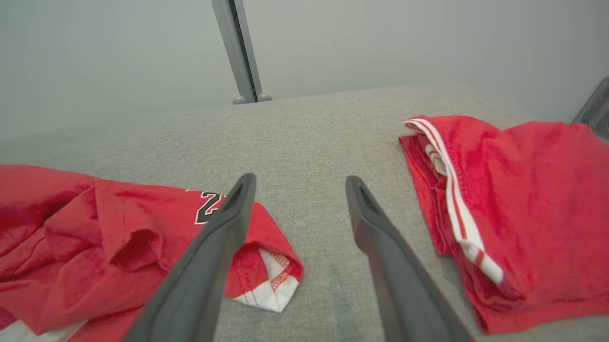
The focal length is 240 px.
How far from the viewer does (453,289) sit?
14.4cm

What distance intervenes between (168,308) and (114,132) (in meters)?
0.38

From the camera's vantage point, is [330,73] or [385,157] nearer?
[385,157]

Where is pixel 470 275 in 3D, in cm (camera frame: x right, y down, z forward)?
(10.2, 6.6, 13.9)

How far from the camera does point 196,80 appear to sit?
0.61m

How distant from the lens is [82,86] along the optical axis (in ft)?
2.00

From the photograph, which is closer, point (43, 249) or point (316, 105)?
point (43, 249)

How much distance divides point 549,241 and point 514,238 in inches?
0.82

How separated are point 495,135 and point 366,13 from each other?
434mm

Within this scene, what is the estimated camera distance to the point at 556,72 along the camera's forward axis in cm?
59.8

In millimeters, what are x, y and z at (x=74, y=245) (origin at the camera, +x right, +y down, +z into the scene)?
(-160, 55, 156)

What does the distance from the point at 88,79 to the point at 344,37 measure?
67.4 cm

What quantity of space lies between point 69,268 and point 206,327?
0.15 m

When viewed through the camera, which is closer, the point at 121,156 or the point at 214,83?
the point at 121,156

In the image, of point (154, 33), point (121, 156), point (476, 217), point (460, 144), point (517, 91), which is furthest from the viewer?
point (517, 91)

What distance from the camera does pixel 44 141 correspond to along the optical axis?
349mm

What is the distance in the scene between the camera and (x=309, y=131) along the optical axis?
0.28m

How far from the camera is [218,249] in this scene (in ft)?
0.23

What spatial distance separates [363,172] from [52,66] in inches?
32.85

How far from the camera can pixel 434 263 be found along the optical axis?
0.15 meters

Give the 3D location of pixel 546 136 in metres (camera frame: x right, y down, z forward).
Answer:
(0.221, -0.028, 0.202)

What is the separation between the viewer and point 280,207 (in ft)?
0.64

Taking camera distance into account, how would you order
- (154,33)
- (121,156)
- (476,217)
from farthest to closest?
1. (154,33)
2. (121,156)
3. (476,217)
